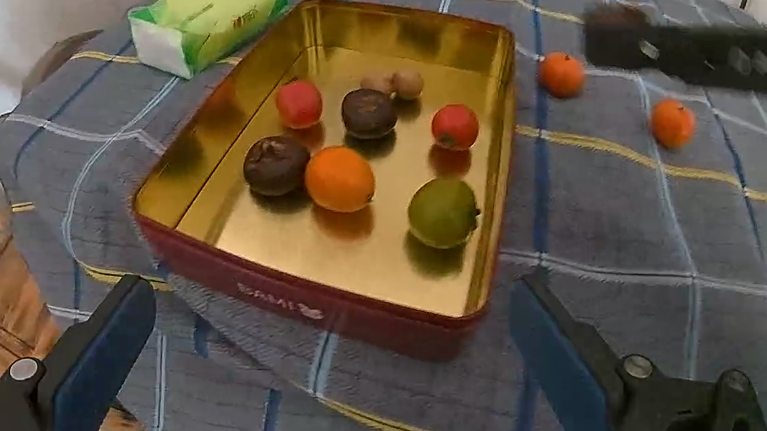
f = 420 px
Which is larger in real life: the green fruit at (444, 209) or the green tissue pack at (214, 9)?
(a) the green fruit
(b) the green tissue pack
b
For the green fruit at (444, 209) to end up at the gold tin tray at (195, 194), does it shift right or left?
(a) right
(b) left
b
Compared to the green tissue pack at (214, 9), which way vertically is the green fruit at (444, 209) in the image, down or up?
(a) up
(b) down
b
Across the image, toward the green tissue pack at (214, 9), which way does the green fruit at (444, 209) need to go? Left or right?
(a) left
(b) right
a
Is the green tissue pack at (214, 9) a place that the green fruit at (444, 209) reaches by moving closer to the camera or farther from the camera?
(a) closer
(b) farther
b
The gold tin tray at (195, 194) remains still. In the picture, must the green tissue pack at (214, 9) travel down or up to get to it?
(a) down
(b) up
a
